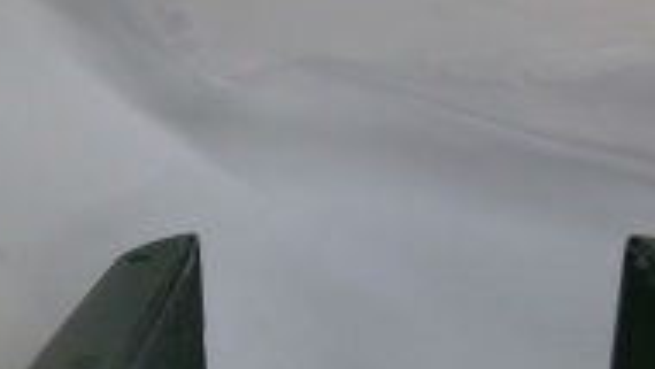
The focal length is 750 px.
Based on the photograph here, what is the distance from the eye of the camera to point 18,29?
0.23 m

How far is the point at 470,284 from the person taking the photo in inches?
6.22

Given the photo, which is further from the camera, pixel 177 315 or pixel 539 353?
pixel 539 353

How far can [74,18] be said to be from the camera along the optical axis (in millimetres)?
231

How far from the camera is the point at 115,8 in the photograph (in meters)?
0.23

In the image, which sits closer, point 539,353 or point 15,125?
point 539,353

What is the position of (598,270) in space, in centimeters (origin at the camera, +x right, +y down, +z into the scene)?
(5.8, 1.8, 15.7)

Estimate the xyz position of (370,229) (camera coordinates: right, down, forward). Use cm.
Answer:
(1.0, 1.0, 17.0)

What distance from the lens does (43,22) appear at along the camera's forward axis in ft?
0.76

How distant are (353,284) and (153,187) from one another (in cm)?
5.7

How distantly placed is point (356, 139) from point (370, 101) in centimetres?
1.4

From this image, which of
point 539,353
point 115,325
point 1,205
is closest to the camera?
point 115,325

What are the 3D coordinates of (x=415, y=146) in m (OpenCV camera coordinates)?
(0.022, -0.009, 0.185)

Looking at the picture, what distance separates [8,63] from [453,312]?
5.85 inches

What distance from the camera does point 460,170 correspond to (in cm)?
17.9

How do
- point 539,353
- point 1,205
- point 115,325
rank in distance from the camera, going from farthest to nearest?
point 1,205 > point 539,353 > point 115,325

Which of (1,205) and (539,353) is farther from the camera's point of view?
(1,205)

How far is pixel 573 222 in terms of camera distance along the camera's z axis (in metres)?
0.17

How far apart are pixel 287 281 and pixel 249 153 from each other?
0.04 m

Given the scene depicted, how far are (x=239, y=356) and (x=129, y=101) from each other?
3.37 inches

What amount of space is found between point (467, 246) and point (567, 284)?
0.02 meters

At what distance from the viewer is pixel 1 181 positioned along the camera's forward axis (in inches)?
7.50

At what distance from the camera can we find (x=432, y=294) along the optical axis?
0.516 ft
